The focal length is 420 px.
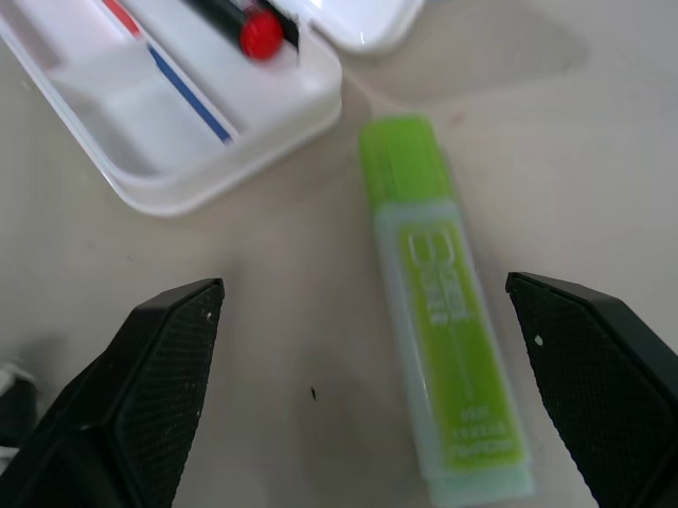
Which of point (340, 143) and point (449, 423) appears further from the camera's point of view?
point (340, 143)

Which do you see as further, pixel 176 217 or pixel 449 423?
pixel 176 217

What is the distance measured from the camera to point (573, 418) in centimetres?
7.6

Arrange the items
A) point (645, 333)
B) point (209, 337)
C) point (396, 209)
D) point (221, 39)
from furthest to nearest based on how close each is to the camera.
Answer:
1. point (221, 39)
2. point (396, 209)
3. point (209, 337)
4. point (645, 333)

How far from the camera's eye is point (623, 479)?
2.51 inches

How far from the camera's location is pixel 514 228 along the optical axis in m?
0.144

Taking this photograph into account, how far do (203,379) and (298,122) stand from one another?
0.094m

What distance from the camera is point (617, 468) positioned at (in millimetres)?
65

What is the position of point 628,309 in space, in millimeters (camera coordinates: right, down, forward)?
(52, 10, 72)

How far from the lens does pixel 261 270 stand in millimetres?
134

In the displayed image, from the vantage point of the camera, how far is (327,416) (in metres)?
0.111

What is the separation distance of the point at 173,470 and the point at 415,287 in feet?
0.240

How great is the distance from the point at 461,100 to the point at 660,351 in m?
0.130

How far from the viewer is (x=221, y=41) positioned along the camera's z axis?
17.8 cm

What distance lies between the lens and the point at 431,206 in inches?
5.04

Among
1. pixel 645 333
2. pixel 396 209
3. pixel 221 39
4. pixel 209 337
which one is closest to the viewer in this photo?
pixel 645 333

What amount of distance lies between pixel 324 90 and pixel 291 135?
19 millimetres

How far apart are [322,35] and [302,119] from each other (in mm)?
49

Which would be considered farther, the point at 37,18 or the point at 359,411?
the point at 37,18

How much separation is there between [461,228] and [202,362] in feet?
0.271

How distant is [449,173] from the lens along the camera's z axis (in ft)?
0.503

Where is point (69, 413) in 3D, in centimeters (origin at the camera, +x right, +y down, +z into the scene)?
(-3.5, 2.2, 5.6)

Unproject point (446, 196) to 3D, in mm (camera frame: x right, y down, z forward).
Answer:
(35, -18, 130)
